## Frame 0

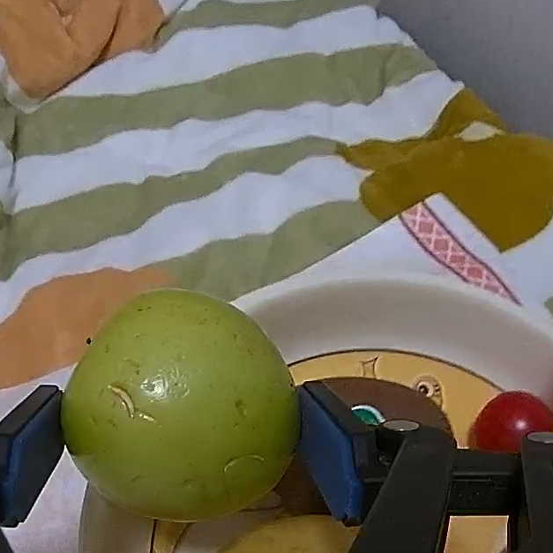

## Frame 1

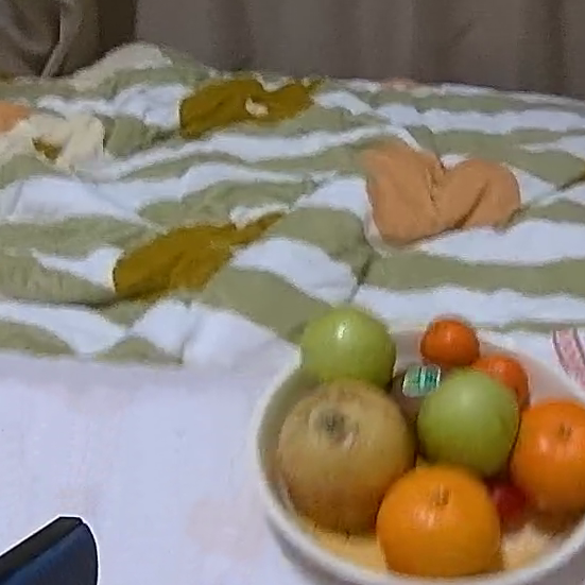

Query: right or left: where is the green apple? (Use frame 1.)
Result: right
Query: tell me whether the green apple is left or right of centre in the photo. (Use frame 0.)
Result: left
